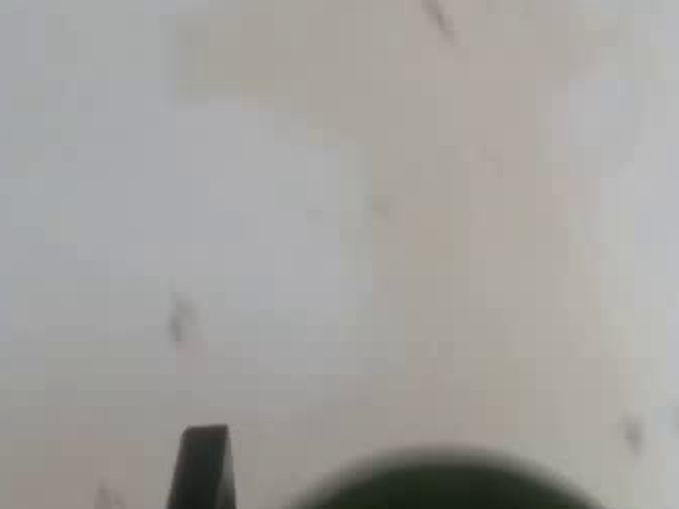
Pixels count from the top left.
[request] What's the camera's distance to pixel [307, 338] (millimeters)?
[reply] Its depth is about 466 millimeters.
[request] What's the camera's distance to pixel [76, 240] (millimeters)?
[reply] Its depth is about 479 millimeters.
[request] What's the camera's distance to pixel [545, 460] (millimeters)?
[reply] Its depth is about 452 millimeters.
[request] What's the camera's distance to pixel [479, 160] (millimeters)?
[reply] Its depth is about 485 millimeters.
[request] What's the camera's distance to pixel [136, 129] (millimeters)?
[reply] Its depth is about 492 millimeters.
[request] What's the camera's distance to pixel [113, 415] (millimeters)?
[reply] Its depth is about 459 millimeters.
